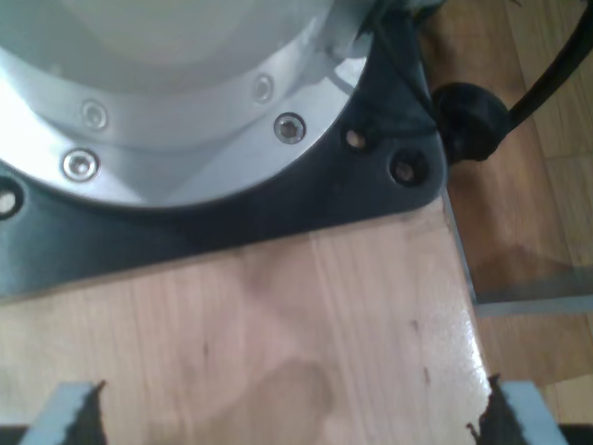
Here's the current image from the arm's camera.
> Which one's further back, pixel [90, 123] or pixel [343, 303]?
Pixel [343, 303]
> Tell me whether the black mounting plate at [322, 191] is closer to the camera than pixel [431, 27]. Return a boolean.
True
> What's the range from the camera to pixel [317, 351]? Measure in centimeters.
18.9 cm
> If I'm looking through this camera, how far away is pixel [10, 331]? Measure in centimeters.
17.7 cm
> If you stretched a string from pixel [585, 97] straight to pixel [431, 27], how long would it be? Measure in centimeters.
29.8 cm
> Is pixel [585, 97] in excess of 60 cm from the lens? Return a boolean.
True
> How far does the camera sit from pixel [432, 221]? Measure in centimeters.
20.0 cm
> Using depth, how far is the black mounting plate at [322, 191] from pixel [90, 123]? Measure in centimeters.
6.5 cm
